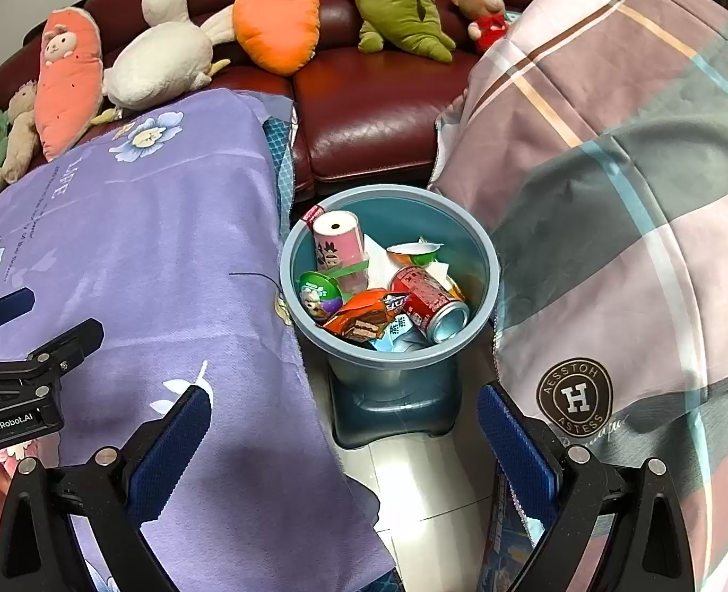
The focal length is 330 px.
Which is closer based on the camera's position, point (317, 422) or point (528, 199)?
point (317, 422)

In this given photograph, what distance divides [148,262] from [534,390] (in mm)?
384

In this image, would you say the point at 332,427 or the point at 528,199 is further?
the point at 332,427

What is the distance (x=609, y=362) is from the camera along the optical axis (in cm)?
21.2

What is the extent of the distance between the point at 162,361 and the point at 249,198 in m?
0.19

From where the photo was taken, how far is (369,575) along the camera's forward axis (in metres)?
0.16

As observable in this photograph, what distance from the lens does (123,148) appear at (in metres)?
0.37

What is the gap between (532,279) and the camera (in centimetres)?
32.2

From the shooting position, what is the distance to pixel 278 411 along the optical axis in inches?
9.11

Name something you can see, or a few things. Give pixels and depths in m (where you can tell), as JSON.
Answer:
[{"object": "red can", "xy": [429, 302], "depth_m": 0.336}, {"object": "dark red sofa", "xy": [376, 124], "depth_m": 0.525}, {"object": "orange wrapper", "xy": [365, 318], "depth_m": 0.312}, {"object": "pink roll", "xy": [336, 238], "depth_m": 0.355}, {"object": "plaid blanket", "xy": [641, 193]}, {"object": "blue bin", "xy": [479, 320], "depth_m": 0.294}]

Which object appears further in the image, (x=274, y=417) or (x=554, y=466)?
(x=274, y=417)

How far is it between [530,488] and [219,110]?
0.54 m

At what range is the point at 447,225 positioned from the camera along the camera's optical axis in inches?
15.58

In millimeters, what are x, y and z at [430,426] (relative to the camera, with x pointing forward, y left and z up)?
(559, -124, -239)

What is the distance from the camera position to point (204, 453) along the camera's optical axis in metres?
0.18

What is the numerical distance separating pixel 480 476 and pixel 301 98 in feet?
2.87

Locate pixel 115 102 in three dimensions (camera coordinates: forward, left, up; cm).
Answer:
(47.4, 54.8, 44.0)

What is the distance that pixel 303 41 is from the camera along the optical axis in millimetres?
637
